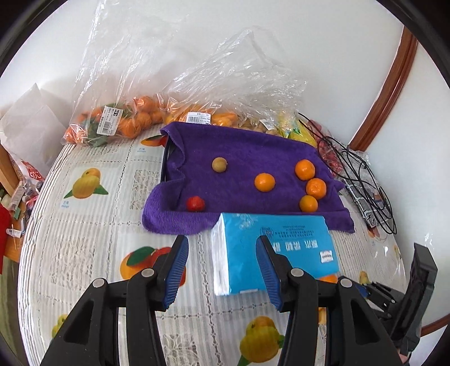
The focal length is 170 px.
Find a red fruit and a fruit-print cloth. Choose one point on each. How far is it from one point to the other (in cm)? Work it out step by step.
Red fruit: pixel (194, 203), depth ≈ 22.3 cm
Fruit-print cloth: pixel (78, 241), depth ≈ 16.9 cm
Difference in the image plane ≈ 16.8 cm
Depth difference = 22.3 - 16.9 = 5.4 cm
Straight-line distance = √(difference in the image plane² + depth difference²) = √(16.8² + 5.4²) = 17.6 cm
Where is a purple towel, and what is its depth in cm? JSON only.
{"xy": [250, 153], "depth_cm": 35.4}
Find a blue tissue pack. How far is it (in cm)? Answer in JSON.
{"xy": [302, 238], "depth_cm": 18.5}
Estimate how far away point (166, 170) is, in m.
0.25
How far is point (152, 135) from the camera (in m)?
0.33
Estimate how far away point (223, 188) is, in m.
0.28
